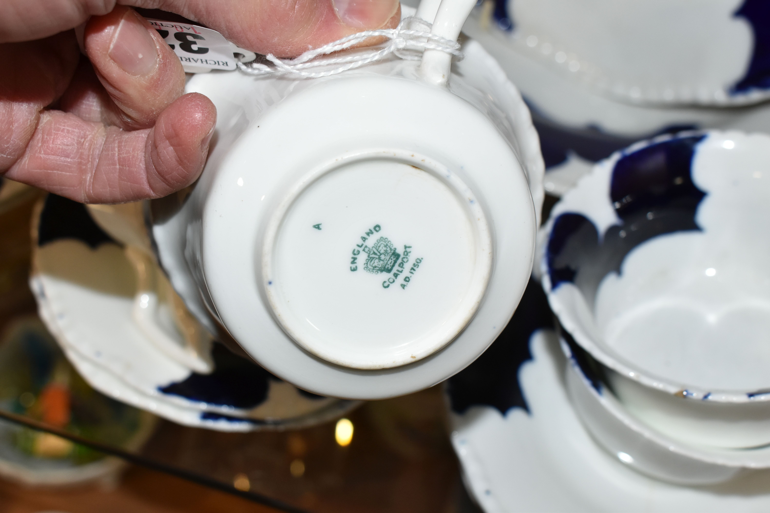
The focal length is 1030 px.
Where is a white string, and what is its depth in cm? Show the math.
Pixel: (357, 59)
Opposite edges: (239, 68), (459, 44)
Size in the image = sqrt((459 - 239)^2 + (68 - 44)^2) = 221 px
Real size: about 5.7 cm
Depth = focal length * real size / size in the image = 1030 * 5.7 / 221 = 26.6 cm
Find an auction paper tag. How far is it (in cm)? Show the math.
Pixel: (197, 46)
Opposite edges: (147, 20), (235, 64)
Size in the image = sqrt((235 - 147)^2 + (64 - 20)^2) = 98 px
Real size: about 2.6 cm
Depth = focal length * real size / size in the image = 1030 * 2.6 / 98 = 27.3 cm
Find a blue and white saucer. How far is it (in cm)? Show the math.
Pixel: (125, 351)
Opposite edges: (33, 255), (303, 425)
Size in the image = sqrt((303 - 33)^2 + (425 - 255)^2) = 319 px
Real size: about 11.5 cm
Depth = focal length * real size / size in the image = 1030 * 11.5 / 319 = 37.1 cm
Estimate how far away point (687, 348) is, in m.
0.37
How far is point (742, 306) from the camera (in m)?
0.37
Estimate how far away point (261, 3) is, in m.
0.26
